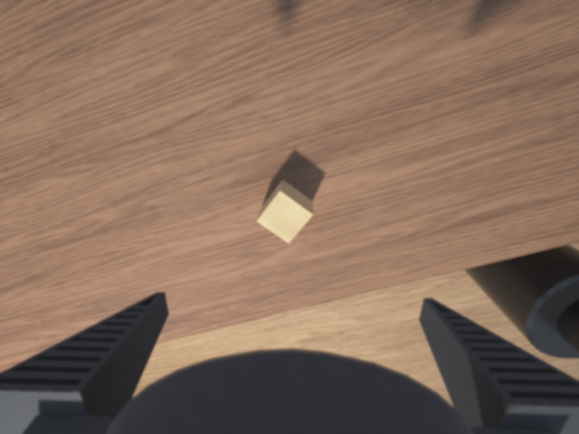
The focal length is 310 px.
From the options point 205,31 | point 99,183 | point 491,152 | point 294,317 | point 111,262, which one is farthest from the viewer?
point 294,317

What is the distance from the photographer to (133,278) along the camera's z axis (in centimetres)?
28.4

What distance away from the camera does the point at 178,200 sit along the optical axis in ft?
0.830

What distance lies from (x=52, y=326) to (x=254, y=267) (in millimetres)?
221

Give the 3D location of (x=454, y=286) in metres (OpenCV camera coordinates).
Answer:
(0.544, 0.228, 1.012)

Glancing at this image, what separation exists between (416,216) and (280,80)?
0.149 m

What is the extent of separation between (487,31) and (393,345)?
111.6 cm

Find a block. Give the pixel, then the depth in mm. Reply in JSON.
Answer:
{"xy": [286, 212], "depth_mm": 221}

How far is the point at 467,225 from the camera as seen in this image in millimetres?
250

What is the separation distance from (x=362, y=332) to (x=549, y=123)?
1005 mm

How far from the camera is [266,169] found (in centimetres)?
24.0

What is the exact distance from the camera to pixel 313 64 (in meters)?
0.212

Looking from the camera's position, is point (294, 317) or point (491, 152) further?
point (294, 317)

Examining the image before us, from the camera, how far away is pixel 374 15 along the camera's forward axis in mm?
200

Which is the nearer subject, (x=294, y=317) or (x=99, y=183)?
(x=99, y=183)

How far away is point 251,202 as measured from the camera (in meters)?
0.251

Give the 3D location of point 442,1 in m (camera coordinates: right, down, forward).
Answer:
(0.097, -0.137, 0.195)

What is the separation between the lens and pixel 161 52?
21.3 cm
